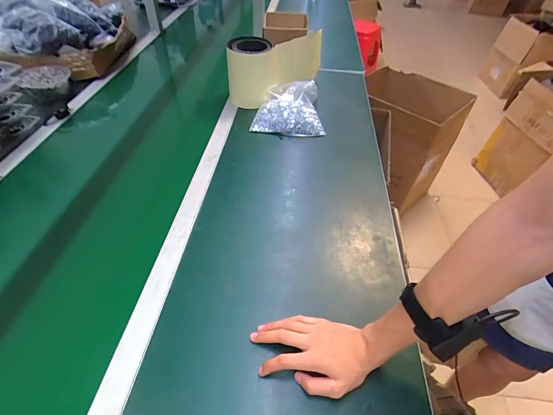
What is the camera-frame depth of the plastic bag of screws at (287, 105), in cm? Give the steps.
Edge pixels: (248, 130), (324, 130)
Physical span across the line of sight: about 21.3 cm
Span in pixels = 324 - 248 = 76 px
Focal length: about 310 px
Distance = focal length * physical span / span in pixels = 310 * 21.3 / 76 = 86.9 cm
